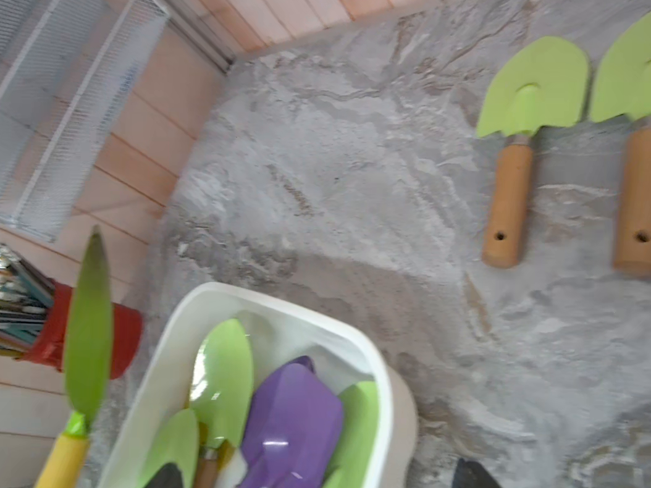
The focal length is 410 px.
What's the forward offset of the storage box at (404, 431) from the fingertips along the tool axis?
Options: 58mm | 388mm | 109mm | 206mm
109mm
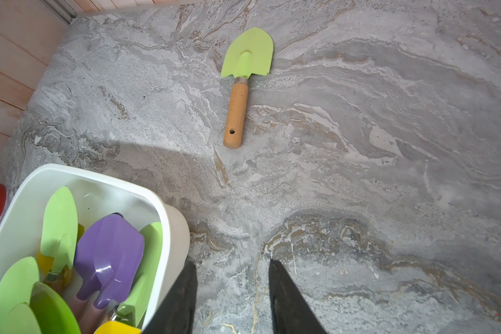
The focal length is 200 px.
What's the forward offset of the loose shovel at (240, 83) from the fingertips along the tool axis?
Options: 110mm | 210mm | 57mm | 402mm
210mm
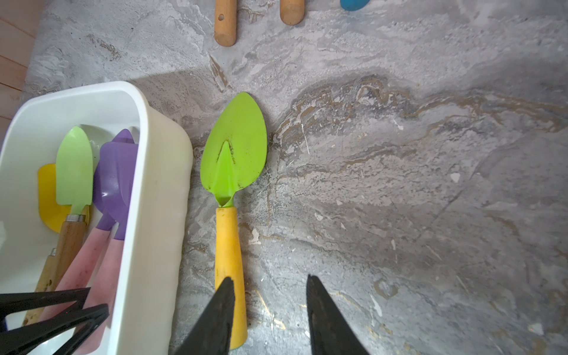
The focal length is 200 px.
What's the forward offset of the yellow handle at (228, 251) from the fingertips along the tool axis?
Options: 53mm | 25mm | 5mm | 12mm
53mm
